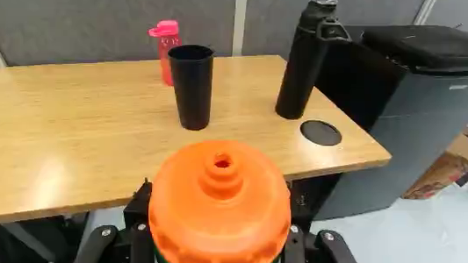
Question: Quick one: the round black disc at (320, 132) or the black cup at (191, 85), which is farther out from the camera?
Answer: The round black disc, I'd say.

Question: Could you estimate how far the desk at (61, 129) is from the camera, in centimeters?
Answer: About 47.5 cm from the camera.

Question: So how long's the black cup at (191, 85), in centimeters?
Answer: Maybe 17.7 cm.

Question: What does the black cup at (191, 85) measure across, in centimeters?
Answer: Probably around 7.7 cm.

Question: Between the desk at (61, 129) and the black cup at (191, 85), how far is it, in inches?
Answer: Straight line: 12.9 in.

